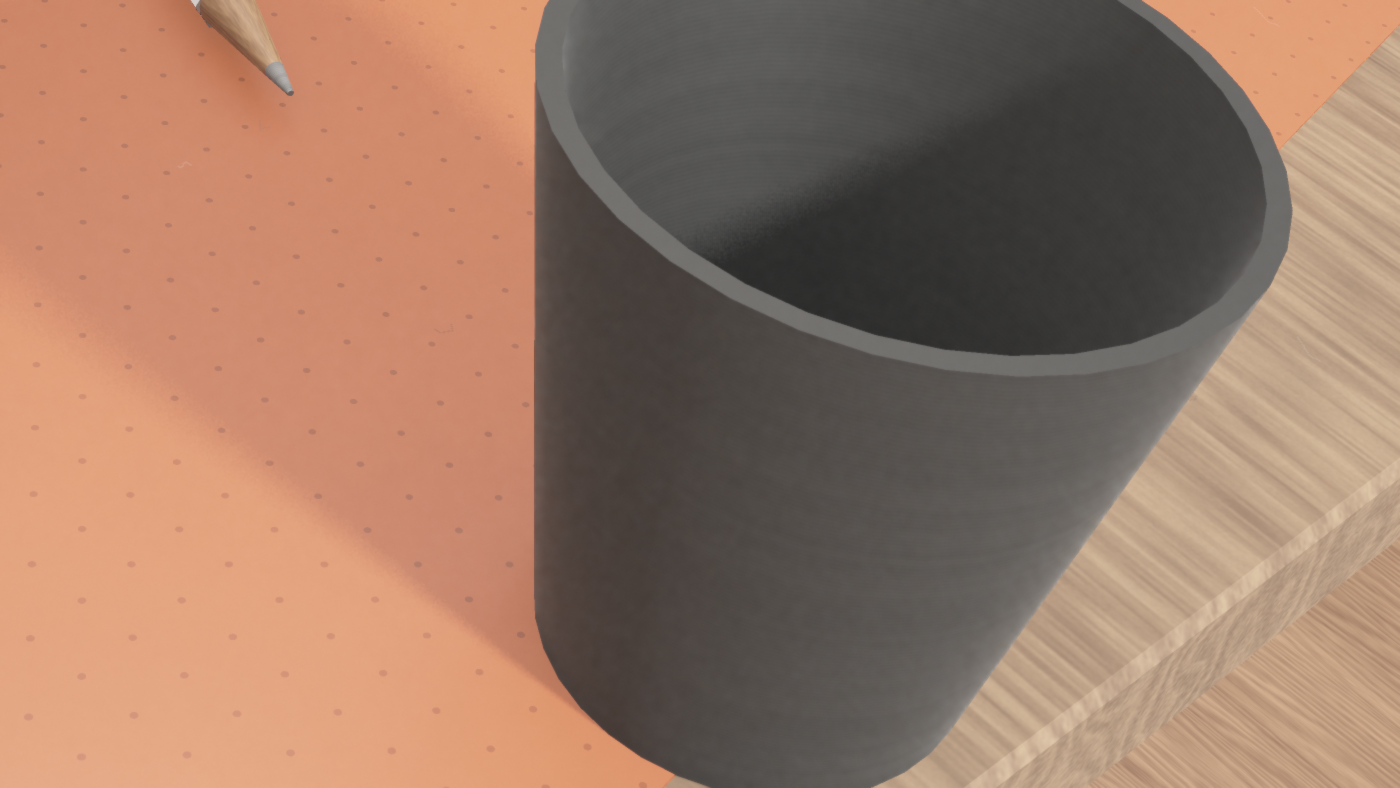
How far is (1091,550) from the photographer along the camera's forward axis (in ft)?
1.155

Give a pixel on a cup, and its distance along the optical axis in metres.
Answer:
(818, 463), 0.253 metres

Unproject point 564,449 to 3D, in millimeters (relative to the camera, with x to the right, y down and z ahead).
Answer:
(-16, 6, 282)

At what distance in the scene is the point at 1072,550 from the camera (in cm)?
28.3

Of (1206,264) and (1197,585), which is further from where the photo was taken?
(1197,585)

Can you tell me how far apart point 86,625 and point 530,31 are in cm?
15.3

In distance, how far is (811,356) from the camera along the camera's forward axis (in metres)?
0.241

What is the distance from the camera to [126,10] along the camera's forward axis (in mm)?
400

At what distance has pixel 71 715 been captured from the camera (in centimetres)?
29.4

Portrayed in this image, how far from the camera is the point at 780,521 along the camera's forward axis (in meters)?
0.262

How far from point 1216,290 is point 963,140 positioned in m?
0.051

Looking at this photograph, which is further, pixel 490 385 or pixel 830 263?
pixel 490 385

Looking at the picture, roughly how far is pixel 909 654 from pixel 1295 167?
0.618ft

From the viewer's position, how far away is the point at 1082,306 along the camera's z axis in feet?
1.012

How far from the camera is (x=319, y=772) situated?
0.970ft

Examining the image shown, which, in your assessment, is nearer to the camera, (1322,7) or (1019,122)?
(1019,122)

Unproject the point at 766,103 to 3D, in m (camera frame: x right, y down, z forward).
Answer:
(0.009, -0.038, 0.312)

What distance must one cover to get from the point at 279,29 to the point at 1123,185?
164 mm
